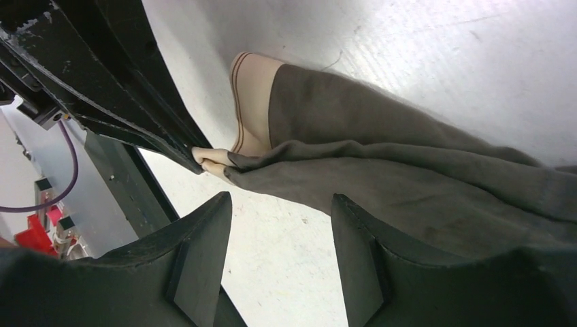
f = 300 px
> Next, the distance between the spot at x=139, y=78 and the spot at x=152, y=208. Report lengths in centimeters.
I'd say 31.8 centimeters.
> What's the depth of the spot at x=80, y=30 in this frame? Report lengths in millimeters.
The camera is 120 millimeters from the spot at x=80, y=30.
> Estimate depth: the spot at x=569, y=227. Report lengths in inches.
5.1 inches, roughly.
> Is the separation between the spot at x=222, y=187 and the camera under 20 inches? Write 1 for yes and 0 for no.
1
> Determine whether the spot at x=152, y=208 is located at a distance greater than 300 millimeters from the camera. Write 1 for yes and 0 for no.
1
